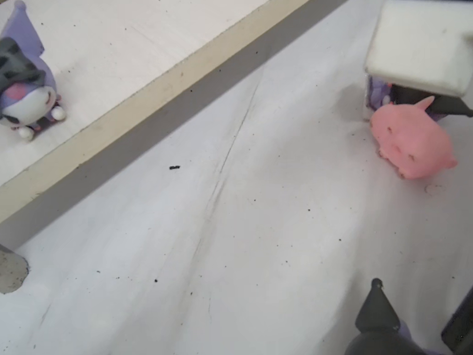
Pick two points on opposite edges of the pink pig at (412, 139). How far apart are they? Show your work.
Real span: about 4.0 cm
Edges: (401, 104), (424, 176)
Span in the image = sqrt((424 - 401)^2 + (176 - 104)^2) = 76 px
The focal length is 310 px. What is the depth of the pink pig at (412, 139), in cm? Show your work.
Distance from the camera = focal length * real span / span in the image = 310 * 4.0 / 76 = 16.3 cm
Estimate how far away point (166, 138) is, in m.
0.240
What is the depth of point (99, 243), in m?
0.202
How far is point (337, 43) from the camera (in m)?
0.261
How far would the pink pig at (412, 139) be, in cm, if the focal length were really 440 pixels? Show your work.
Distance from the camera = focal length * real span / span in the image = 440 * 4.0 / 76 = 23.2 cm
